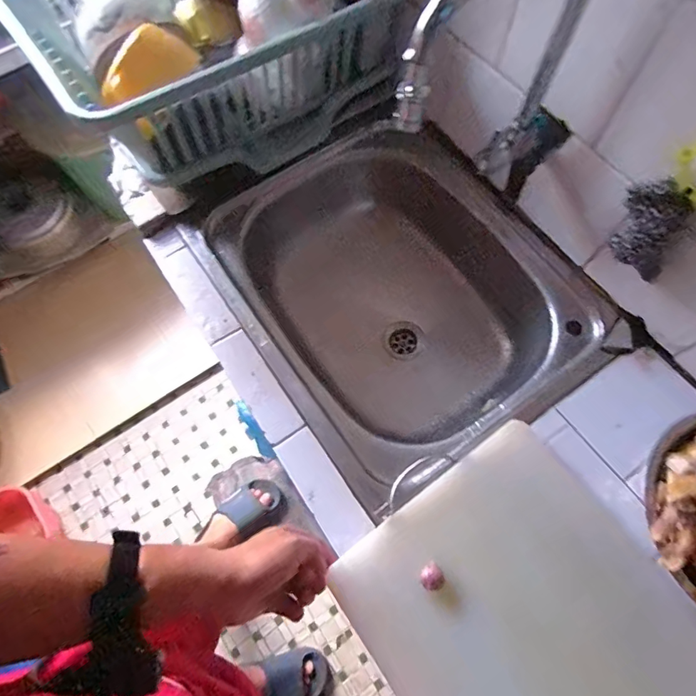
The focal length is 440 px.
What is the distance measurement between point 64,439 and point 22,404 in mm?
193

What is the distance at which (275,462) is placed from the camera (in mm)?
1246

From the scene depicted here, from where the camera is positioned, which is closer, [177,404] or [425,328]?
[425,328]

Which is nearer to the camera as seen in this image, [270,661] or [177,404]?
[270,661]

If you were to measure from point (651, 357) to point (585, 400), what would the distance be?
10.9cm

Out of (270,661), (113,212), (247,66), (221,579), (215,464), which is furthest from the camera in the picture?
(113,212)

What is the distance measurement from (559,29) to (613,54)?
69 millimetres

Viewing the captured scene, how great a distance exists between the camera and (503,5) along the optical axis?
0.482 meters

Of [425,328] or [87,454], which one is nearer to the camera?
[425,328]

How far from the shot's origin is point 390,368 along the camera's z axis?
2.344ft

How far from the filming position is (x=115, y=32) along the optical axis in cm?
52.3

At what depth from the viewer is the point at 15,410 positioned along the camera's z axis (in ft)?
5.271

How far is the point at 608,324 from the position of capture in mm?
570

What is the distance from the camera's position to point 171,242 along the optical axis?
0.611m

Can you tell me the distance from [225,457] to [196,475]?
0.094 m

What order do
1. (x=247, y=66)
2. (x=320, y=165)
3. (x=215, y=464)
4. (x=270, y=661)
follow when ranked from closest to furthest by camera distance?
(x=247, y=66) → (x=320, y=165) → (x=270, y=661) → (x=215, y=464)

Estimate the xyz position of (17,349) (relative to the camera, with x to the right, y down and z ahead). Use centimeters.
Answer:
(-115.4, 0.5, 154.9)

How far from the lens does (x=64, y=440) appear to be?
1.685 metres

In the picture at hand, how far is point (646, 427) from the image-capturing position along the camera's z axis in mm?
533

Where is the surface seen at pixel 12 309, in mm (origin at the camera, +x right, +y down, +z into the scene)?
(-1117, -128, 1480)

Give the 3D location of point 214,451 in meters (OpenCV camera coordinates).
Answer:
(-0.381, 0.297, 1.271)

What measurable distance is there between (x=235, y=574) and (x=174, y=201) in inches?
18.70

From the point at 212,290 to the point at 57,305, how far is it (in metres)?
1.263
